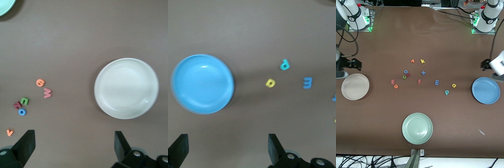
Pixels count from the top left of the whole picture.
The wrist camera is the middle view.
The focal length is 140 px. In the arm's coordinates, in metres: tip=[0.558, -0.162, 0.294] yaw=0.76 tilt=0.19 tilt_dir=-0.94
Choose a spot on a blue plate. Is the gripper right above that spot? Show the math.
Blue plate: at (202, 84)
Spot straight below the gripper: (236, 79)
Error right in the picture: about -0.114 m
Error up in the picture: about -0.013 m
Picture right, in the arm's axes = (cos(yaw), sin(yaw)) = (cos(0.76), sin(0.76)) = (0.725, 0.689)
Picture up, in the arm's axes = (-sin(yaw), cos(yaw)) = (-0.689, 0.725)
Move = error right * picture right + error up * picture up = -0.114 * (0.725, 0.689) + (-0.013) * (-0.689, 0.725) = (-0.074, -0.088) m
Goal = tip + move = (0.558, -0.162) + (-0.074, -0.088) = (0.484, -0.250) m
Length of the move = sqrt((-0.074)^2 + (-0.088)^2) = 0.115 m
Lined up (within 0.02 m)? 0.115 >= 0.02, so no
